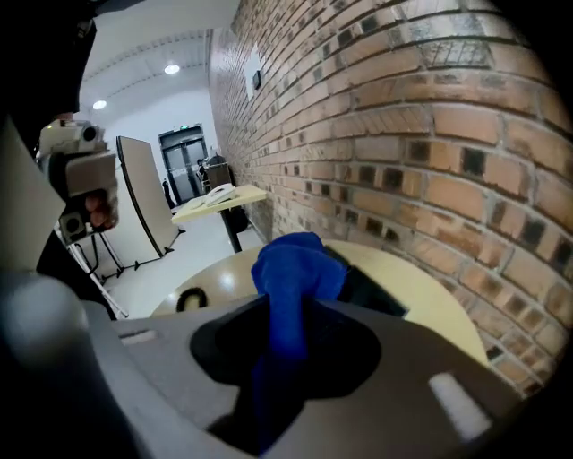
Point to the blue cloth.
(295, 264)
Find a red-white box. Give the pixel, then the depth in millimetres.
Red-white box not visible
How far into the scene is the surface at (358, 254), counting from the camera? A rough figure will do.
301 millimetres
